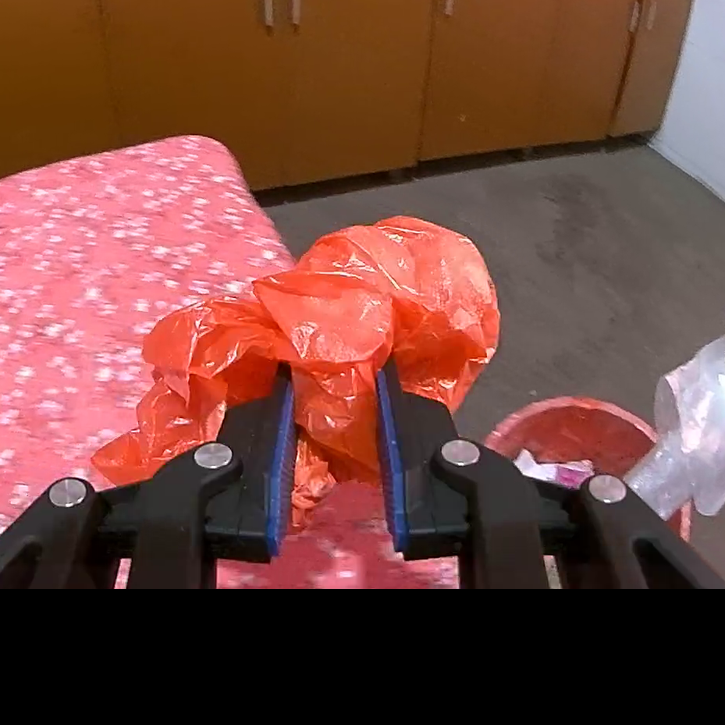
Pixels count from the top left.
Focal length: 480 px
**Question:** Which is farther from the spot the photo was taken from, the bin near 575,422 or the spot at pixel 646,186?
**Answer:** the spot at pixel 646,186

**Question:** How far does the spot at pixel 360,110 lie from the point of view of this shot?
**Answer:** about 113.4 cm

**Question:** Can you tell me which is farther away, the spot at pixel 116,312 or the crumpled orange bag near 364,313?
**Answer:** the spot at pixel 116,312

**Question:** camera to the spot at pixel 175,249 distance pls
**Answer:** about 34.4 cm

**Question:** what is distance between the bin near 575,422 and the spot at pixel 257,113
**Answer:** about 91.4 cm

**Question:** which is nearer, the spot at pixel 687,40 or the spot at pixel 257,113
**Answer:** the spot at pixel 257,113

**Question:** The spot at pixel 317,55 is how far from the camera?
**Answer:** about 99.0 cm

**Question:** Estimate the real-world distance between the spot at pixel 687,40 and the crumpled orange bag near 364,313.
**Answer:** about 202.6 cm

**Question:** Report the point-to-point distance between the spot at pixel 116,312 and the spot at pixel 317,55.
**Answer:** about 89.1 cm

